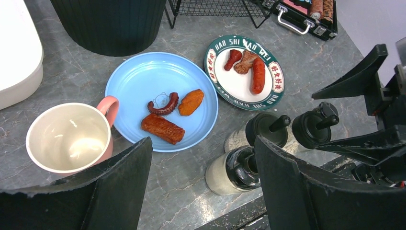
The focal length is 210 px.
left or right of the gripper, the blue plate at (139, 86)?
left

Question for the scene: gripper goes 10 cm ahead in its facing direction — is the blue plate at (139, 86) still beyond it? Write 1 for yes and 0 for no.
1

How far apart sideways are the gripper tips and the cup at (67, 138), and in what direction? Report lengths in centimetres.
left: 18.8 cm

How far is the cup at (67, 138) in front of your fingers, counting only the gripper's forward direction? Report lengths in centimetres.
7.4 cm

